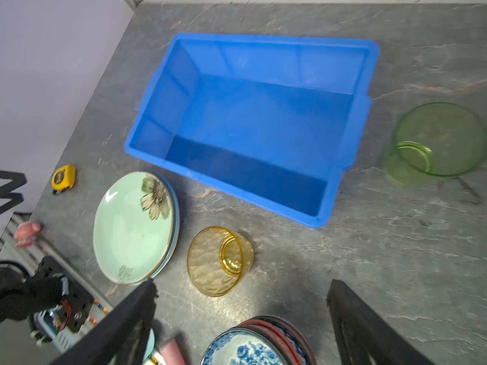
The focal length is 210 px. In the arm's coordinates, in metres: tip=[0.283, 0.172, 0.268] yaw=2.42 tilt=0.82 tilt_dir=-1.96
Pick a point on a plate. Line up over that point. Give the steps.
Plate: pixel (138, 212)
Going straight down, the gripper lands at: (293, 257)
Gap right in the picture ≈ -0.312 m
Gap up in the picture ≈ 0.081 m
Picture right, in the arm's axes = (cos(yaw), sin(yaw)) = (cos(2.42), sin(2.42)) = (-0.751, 0.661)
Picture up, in the arm's axes = (-sin(yaw), cos(yaw)) = (-0.661, -0.751)
Move = gap right · picture right + gap up · picture up = -0.312 · (-0.751, 0.661) + 0.081 · (-0.661, -0.751) = (0.181, -0.267) m
Goal = tip + move = (0.283, 0.172) + (0.181, -0.267) = (0.464, -0.095) m
Distance to move = √(0.181² + (-0.267)²) = 0.323 m
Lined up already (within 0.02 m)? 0.323 ≥ 0.02, so no
